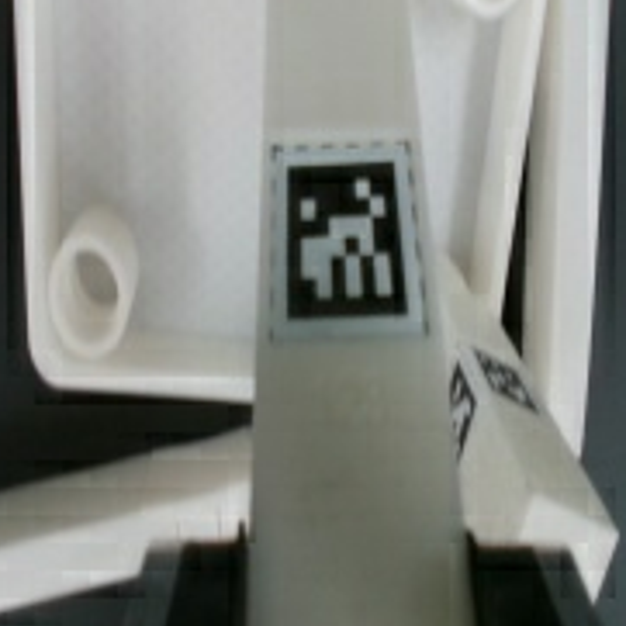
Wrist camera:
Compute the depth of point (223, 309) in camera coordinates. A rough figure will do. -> About 0.27 metres from the camera.
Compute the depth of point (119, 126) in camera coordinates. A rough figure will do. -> About 0.25 metres from the camera.
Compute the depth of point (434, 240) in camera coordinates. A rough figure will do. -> About 0.28 metres from the camera.
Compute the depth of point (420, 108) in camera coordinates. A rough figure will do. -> About 0.26 metres from the camera.
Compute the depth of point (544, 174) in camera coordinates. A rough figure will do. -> About 0.26 metres from the camera.
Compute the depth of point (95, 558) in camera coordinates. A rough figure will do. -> About 0.27 metres from the camera.
